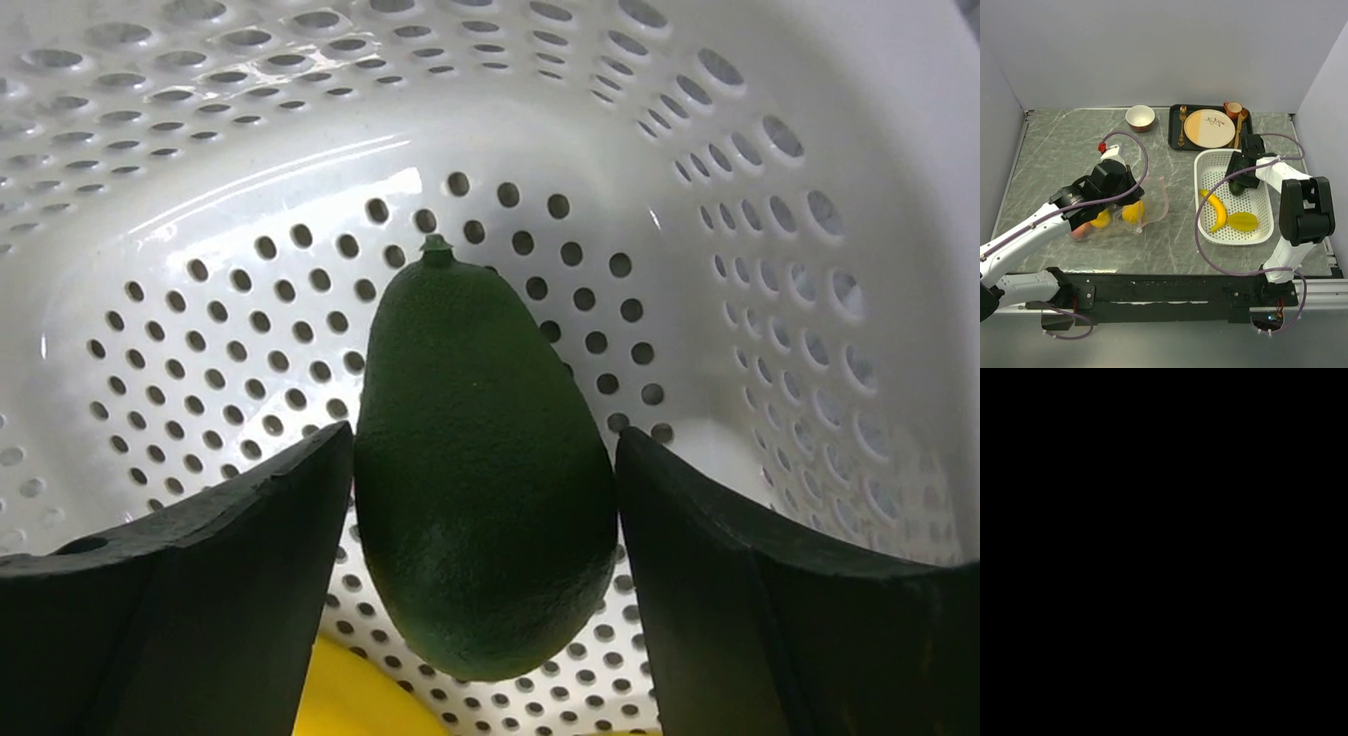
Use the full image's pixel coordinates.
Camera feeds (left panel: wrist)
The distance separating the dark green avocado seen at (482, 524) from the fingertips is 4.2 cm.
